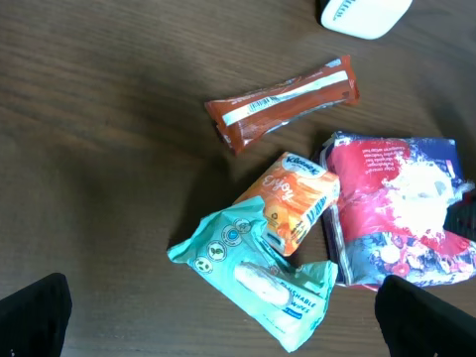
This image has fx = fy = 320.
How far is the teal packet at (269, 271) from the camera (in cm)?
22.0
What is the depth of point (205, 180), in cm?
26.5
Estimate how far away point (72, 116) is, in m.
0.245
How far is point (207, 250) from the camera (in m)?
0.213
